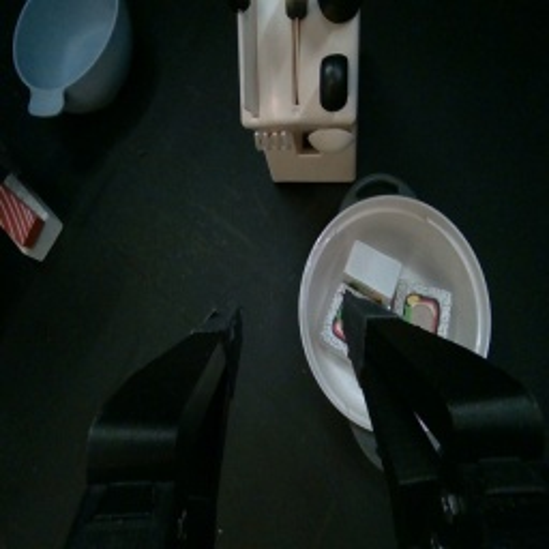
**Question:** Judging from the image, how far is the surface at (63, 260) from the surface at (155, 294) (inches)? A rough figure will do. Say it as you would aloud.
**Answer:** Five inches.

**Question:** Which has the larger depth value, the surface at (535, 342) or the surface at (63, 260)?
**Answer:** The surface at (63, 260).

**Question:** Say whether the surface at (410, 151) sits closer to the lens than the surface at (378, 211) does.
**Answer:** No.

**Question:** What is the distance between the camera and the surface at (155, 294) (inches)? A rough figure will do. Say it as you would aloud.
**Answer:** Fourteen inches.

